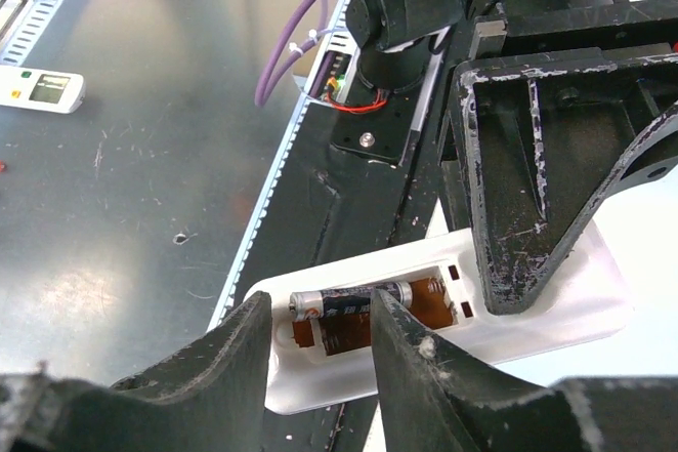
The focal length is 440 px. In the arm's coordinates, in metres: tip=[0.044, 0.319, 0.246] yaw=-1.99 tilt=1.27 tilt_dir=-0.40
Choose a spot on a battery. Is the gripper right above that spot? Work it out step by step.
Battery: at (316, 304)
Where the gripper would land: (320, 298)
Gap right in the picture ≈ -0.001 m
Gap up in the picture ≈ -0.004 m
Picture right, in the arm's axes = (cos(yaw), sin(yaw)) = (cos(-1.99), sin(-1.99)) = (-0.407, -0.913)
Picture up, in the arm's axes = (-sin(yaw), cos(yaw)) = (0.913, -0.407)
Move = gap right · picture right + gap up · picture up = -0.001 · (-0.407, -0.913) + (-0.004) · (0.913, -0.407) = (-0.003, 0.003) m
Target = tip + move = (0.044, 0.319) + (-0.003, 0.003) = (0.041, 0.322) m
Length of the move = √((-0.003)² + 0.003²) = 0.004 m
Lined up (within 0.02 m)? 0.004 < 0.02, so yes
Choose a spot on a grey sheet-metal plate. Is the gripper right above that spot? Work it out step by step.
Grey sheet-metal plate: at (73, 289)
Where the gripper would land: (320, 298)
Gap right in the picture ≈ -0.249 m
Gap up in the picture ≈ 0.076 m
Picture right, in the arm's axes = (cos(yaw), sin(yaw)) = (cos(-1.99), sin(-1.99)) = (-0.407, -0.913)
Picture up, in the arm's axes = (-sin(yaw), cos(yaw)) = (0.913, -0.407)
Move = gap right · picture right + gap up · picture up = -0.249 · (-0.407, -0.913) + 0.076 · (0.913, -0.407) = (0.171, 0.196) m
Target = tip + move = (0.044, 0.319) + (0.171, 0.196) = (0.215, 0.515) m
Length of the move = √(0.171² + 0.196²) = 0.260 m
Lined up (within 0.02 m)? 0.260 ≥ 0.02, so no
